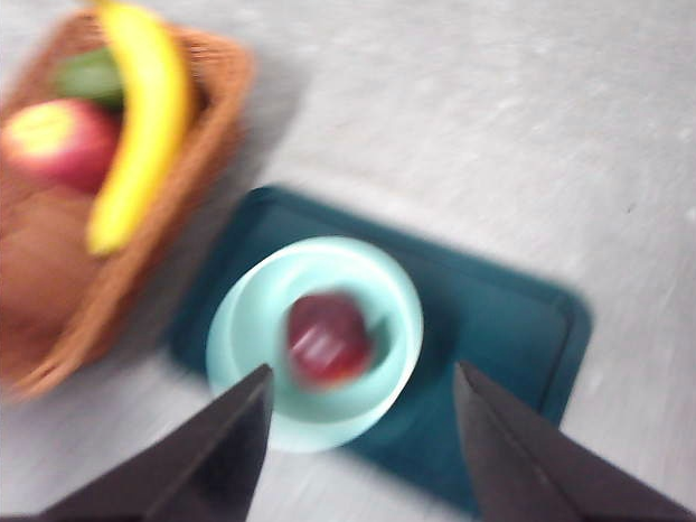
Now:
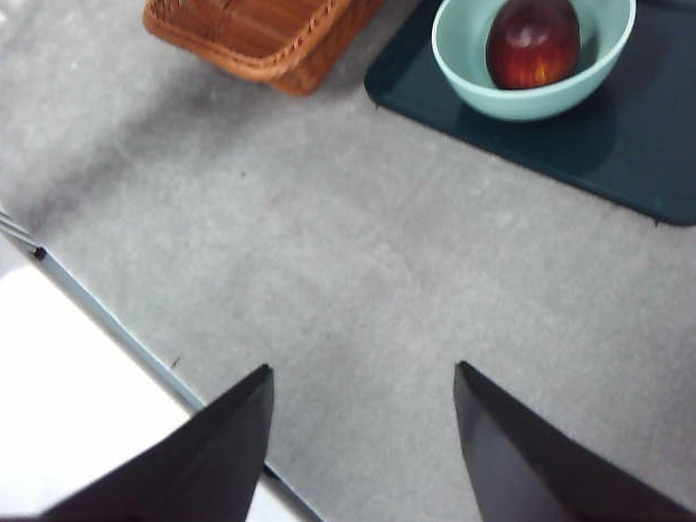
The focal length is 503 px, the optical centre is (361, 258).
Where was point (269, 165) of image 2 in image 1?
[65, 454]
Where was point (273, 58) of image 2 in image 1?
[43, 369]
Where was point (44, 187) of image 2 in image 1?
out of view
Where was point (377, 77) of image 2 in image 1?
[183, 338]
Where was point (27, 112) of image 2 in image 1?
out of view
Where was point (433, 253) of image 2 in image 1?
out of view
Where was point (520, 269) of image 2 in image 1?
out of view
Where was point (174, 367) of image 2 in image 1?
out of view
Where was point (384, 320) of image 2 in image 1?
out of view
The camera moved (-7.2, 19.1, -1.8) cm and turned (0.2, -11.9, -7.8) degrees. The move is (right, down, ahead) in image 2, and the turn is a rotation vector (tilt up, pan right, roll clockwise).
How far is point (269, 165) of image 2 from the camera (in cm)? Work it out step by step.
In image 1: (65, 454)
Lens distortion: small
Corrected for the turn = (65, 454) rotated by (-0.2, 11.9, 7.8) degrees = (171, 406)
Parallax in y = 406 - 165 = 241 px
Pixels from centre = 406 - 258 = 148 px
Depth = (focal length * move down - pixels from centre * move ahead) / parallax = (503 * 19.1 - 148 * (-1.8)) / 241 = (9607.3 - (-266.4)) / 241 = 9873.7 / 241 = 41.0 cm
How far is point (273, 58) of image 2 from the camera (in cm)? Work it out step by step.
In image 1: (43, 369)
Lens distortion: small
Corrected for the turn = (43, 369) rotated by (-0.2, 11.9, 7.8) degrees = (163, 326)
Parallax in y = 326 - 58 = 268 px
Pixels from centre = 326 - 258 = 68 px
Depth = (focal length * move down - pixels from centre * move ahead) / parallax = (503 * 19.1 - 68 * (-1.8)) / 268 = (9607.3 - (-122.4)) / 268 = 9729.7 / 268 = 36.3 cm
